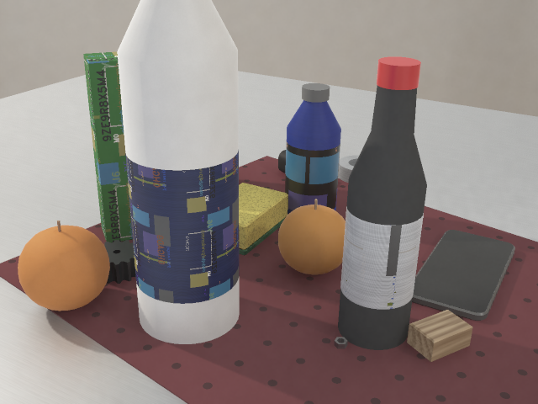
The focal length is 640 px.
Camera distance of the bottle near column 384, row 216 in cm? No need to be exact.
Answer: 48 centimetres
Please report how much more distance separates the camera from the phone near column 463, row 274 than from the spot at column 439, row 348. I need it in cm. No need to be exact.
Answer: 11 centimetres
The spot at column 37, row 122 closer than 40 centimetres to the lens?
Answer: nope
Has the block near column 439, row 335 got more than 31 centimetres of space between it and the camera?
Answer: yep
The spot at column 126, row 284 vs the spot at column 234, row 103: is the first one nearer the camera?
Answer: nope
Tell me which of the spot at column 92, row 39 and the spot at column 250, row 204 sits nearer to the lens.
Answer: the spot at column 250, row 204
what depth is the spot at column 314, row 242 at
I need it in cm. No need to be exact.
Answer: 60 centimetres
